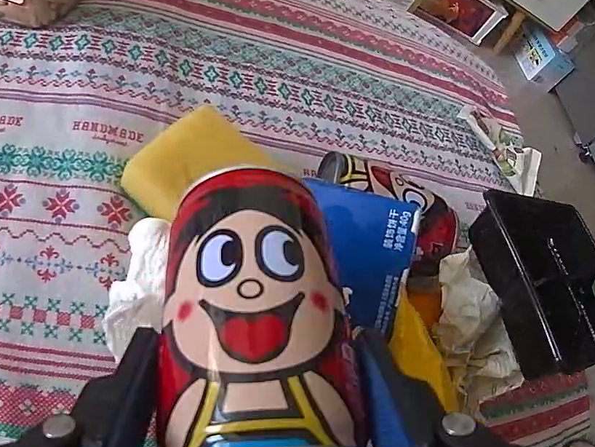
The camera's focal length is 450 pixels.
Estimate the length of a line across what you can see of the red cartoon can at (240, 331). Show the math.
Actual size ≈ 4.3 cm
Edge pixels: (163, 336), (348, 325)
Size in pixels = sqrt((348 - 163)^2 + (336 - 325)^2) = 185 px
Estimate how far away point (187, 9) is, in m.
0.302
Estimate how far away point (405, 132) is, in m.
0.330
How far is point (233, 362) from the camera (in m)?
0.088
